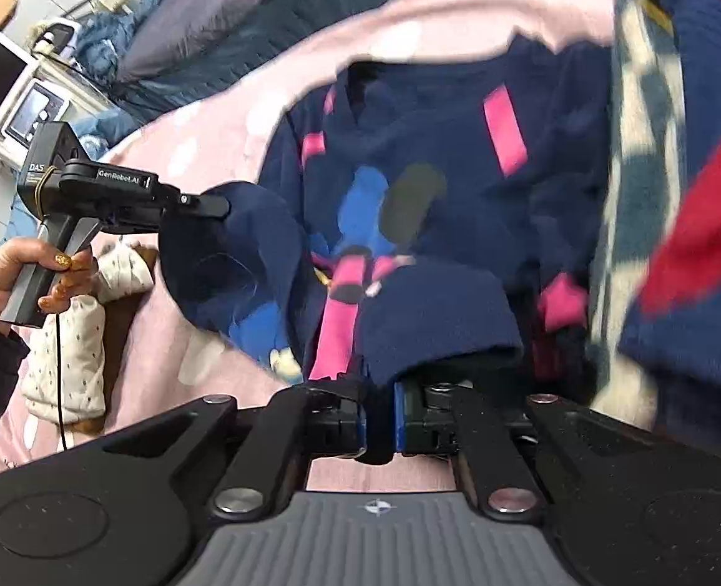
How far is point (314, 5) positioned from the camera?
0.881m

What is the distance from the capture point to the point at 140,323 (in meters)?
0.533

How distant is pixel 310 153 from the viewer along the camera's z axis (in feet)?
1.316

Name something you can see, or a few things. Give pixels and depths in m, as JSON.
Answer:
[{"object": "navy sweater", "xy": [440, 145], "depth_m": 0.302}]

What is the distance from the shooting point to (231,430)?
0.085 meters

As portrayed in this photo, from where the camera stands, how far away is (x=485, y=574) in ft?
0.148

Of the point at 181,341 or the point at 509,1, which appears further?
the point at 181,341

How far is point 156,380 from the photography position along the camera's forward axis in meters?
0.463

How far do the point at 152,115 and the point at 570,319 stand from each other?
6.115ft

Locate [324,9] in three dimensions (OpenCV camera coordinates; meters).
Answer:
(-0.087, -0.616, 0.884)

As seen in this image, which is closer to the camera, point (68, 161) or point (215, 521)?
point (215, 521)

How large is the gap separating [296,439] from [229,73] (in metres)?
1.427

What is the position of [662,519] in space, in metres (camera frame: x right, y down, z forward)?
(0.040, 0.032, 0.048)

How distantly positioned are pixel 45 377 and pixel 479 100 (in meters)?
0.593

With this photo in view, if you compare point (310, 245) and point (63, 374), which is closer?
point (310, 245)

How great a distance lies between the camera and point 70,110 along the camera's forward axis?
1.253m

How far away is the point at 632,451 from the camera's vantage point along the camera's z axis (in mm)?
66

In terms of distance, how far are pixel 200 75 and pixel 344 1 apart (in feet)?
2.271
